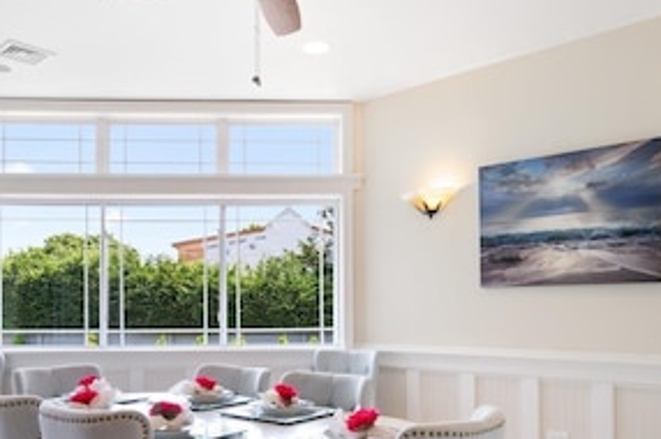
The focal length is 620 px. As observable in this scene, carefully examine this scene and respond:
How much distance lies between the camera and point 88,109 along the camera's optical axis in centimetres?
475

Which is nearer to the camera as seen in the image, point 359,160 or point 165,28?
point 165,28

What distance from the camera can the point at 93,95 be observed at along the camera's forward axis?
4700mm

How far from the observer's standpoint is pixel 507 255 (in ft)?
13.5

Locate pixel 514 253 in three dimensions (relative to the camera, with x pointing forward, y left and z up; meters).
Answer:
(4.09, -1.16, -0.24)

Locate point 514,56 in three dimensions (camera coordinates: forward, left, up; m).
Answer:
(4.23, -1.15, 1.01)

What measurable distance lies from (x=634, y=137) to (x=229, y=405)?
2735 millimetres

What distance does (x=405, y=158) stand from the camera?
15.5 feet

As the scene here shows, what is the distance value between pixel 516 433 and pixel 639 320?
100 cm

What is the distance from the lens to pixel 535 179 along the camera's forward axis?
404cm

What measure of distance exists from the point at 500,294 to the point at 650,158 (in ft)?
3.82

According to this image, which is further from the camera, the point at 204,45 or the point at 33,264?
the point at 33,264

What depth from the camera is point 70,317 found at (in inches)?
183

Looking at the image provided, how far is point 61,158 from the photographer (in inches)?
187

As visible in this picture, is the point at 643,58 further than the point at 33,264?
No

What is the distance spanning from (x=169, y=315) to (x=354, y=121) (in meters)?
2.10

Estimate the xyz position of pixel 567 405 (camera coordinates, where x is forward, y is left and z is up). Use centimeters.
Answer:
(377, -142, -114)

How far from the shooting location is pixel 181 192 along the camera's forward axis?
476 cm

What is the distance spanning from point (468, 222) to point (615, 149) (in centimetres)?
100

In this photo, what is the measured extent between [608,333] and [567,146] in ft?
3.78

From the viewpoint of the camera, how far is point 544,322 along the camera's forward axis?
3971mm
